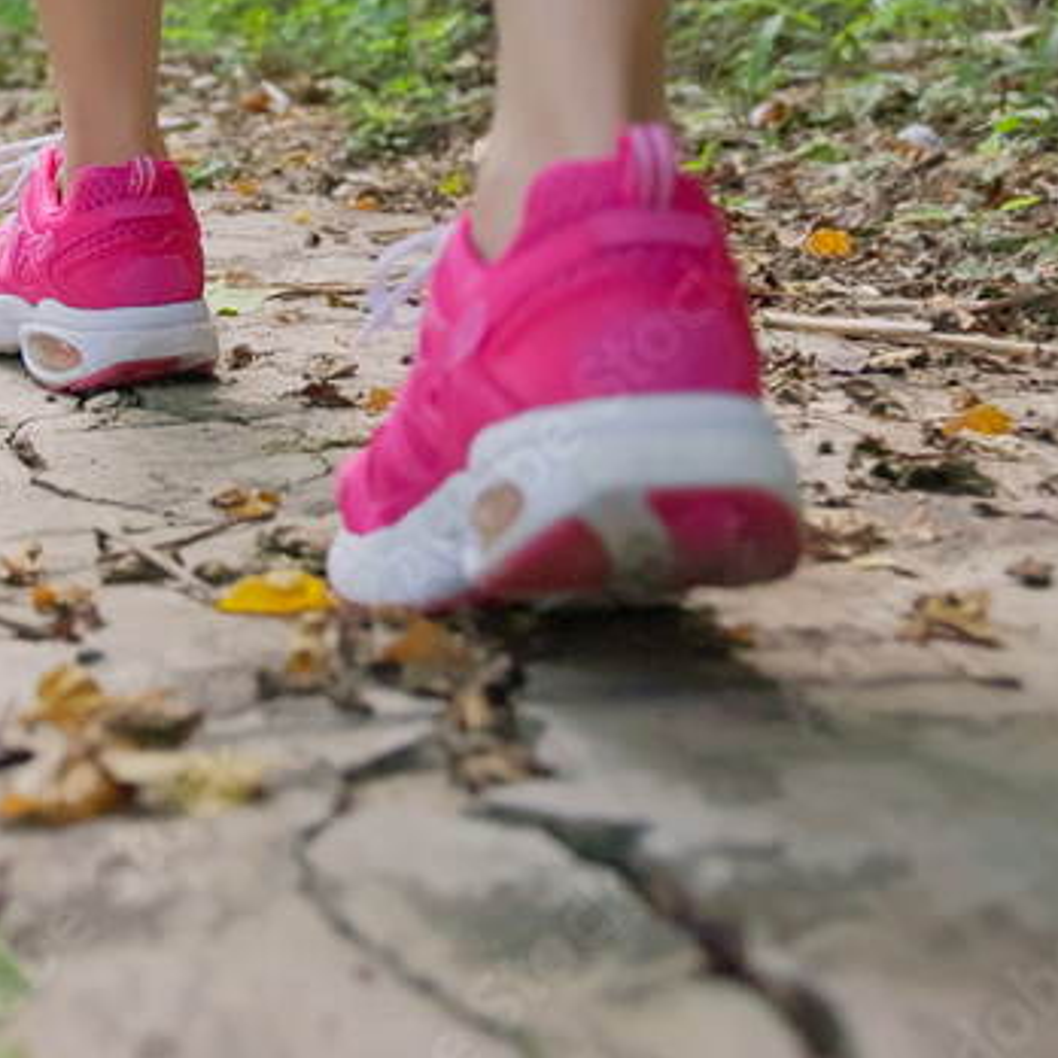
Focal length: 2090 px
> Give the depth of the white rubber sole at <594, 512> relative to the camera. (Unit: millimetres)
443 millimetres
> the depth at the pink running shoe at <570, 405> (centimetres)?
45.6 centimetres
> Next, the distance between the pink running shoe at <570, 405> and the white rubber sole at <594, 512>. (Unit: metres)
0.026 metres
